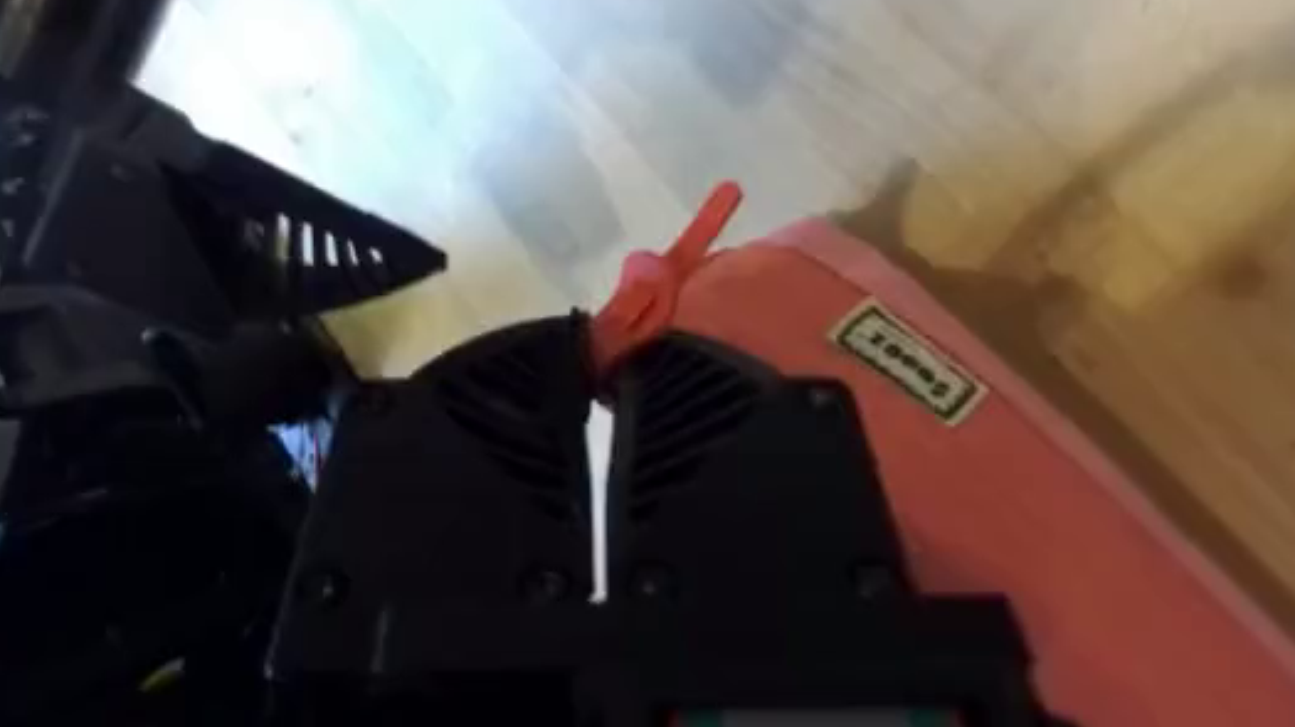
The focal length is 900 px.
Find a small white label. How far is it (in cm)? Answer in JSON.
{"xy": [899, 358], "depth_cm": 23.0}
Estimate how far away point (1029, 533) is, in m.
0.221
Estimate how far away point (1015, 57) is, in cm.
24.1
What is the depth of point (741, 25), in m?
0.287
